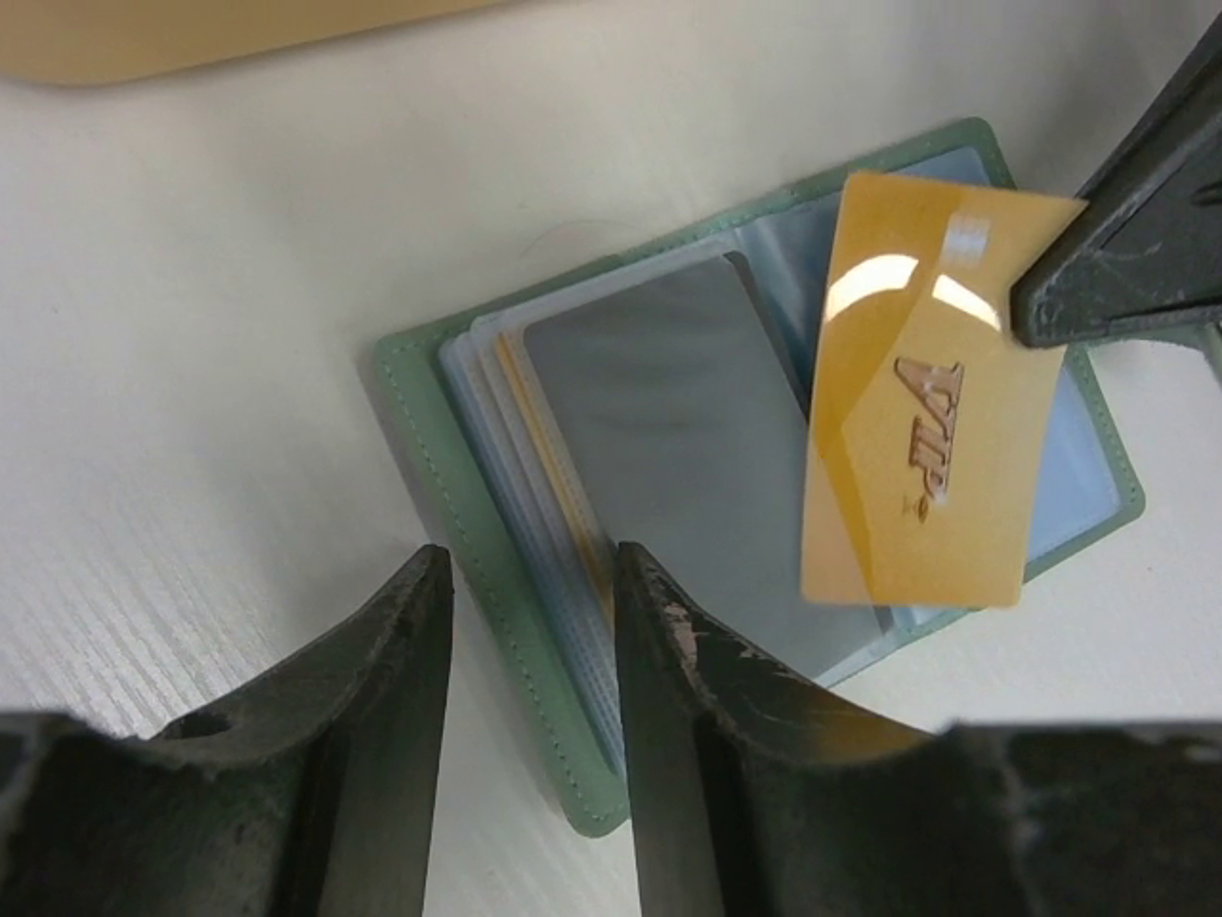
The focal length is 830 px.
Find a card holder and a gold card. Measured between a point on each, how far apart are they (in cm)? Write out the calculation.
Card holder: at (497, 535), depth ≈ 15.9 cm
Gold card: at (930, 402), depth ≈ 16.7 cm
Difference across the image ≈ 9.1 cm
Depth difference = 16.7 − 15.9 = 0.8 cm
Distance = √(difference across the image² + depth difference²) = √(9.1² + 0.8²) = 9.1 cm
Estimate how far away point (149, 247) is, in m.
0.153
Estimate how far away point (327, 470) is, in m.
0.157
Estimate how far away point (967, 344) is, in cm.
16.6
